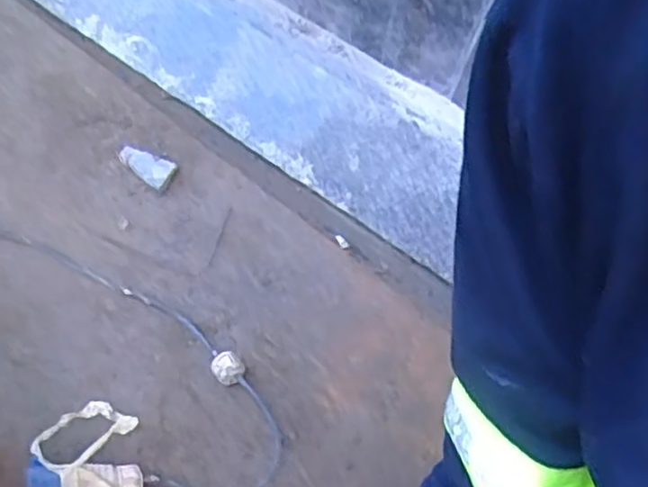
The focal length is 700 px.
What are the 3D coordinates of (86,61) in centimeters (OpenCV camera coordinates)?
(-39.2, -30.0, 115.1)

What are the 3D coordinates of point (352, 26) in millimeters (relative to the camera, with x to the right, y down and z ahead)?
(38, -314, 1063)

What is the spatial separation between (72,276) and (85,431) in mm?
232

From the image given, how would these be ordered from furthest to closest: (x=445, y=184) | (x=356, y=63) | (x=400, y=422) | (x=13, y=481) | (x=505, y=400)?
1. (x=356, y=63)
2. (x=445, y=184)
3. (x=400, y=422)
4. (x=13, y=481)
5. (x=505, y=400)

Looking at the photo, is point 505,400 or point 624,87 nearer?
point 624,87

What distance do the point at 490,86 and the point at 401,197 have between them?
2.487 feet

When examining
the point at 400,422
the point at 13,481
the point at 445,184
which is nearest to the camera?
the point at 13,481

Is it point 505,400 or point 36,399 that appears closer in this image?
point 505,400

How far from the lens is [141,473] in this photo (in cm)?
75.5

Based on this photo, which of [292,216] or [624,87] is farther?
[292,216]

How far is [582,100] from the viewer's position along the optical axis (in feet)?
0.67

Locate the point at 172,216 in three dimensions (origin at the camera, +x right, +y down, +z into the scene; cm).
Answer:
(-21.8, -3.9, 99.6)

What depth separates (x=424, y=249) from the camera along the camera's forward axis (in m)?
0.99

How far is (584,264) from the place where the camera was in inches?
8.65

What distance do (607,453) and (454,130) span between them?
784 millimetres

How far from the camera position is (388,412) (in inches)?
34.22

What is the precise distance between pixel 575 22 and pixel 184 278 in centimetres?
78.7

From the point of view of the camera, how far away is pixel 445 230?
97.6cm

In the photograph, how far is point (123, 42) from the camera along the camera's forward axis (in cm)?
118.0

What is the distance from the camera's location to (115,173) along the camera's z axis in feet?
3.35

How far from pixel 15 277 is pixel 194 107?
0.40 m

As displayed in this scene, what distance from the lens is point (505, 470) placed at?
0.31m

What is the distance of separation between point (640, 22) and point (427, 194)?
0.80 m
